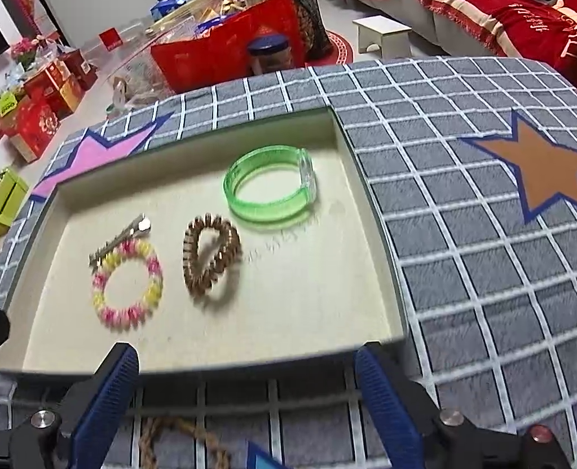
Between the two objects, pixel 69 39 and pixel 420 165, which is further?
pixel 69 39

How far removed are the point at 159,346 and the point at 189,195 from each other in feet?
0.45

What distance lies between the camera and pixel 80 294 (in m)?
0.24

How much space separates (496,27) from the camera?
810 mm

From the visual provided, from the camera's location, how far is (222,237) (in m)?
0.24

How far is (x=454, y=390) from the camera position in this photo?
15.9cm

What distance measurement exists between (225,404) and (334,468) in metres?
0.07

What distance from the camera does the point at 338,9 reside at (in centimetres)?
228.4

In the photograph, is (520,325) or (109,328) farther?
(109,328)

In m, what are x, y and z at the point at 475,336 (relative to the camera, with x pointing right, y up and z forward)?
(0.111, -0.056, 0.176)

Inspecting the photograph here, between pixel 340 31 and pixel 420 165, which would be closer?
pixel 420 165

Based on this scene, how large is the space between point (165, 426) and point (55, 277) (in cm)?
18.7

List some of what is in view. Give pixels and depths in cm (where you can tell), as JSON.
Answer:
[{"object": "checked cloth", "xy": [508, 280], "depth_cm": 19.2}, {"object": "tray", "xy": [374, 234], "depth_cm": 21.0}, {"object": "braided ring", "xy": [184, 460]}]

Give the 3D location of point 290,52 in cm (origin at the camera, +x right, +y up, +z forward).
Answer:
(1.6, 43.1, 74.2)

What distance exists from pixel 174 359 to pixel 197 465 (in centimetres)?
6.9

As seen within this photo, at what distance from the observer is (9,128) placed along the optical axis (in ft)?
5.04

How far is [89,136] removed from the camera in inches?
16.91

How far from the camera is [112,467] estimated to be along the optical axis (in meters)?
0.15
